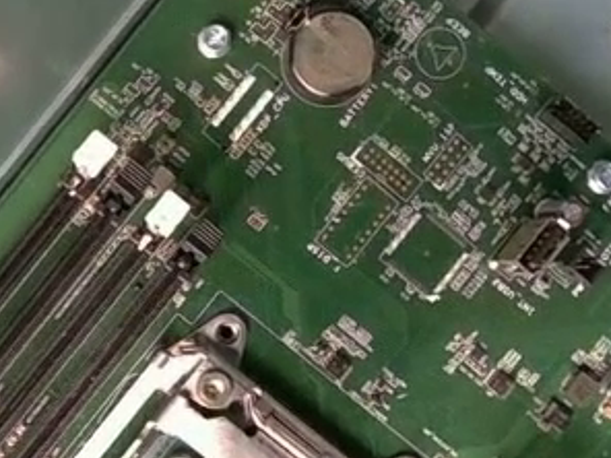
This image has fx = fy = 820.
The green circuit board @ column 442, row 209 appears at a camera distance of 21 centimetres.
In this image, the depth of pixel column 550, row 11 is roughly 23 centimetres.
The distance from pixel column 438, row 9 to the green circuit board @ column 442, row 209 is 5 centimetres.
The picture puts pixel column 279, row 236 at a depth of 20 centimetres.
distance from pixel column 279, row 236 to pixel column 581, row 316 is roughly 8 centimetres
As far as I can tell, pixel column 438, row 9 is 21 centimetres from the camera.
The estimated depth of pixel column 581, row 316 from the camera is 21 centimetres.
